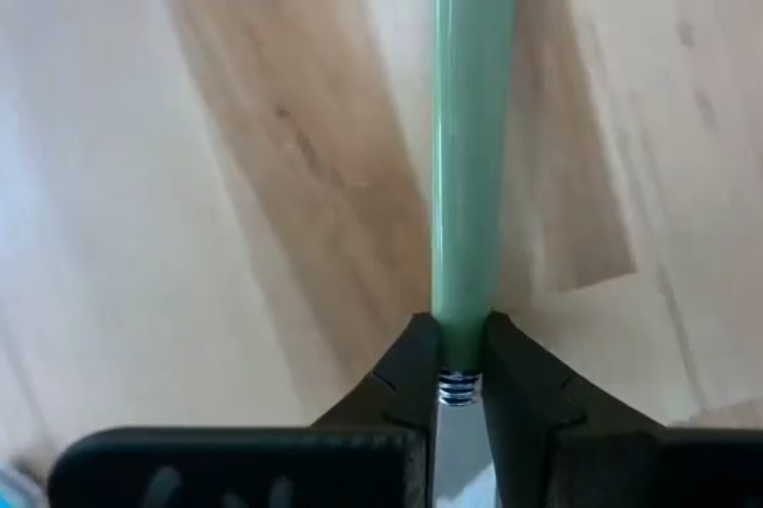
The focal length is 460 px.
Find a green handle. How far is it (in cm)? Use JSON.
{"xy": [472, 21], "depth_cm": 8.7}
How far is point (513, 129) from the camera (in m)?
0.10
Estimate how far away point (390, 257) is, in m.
0.10
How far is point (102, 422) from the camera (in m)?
0.11
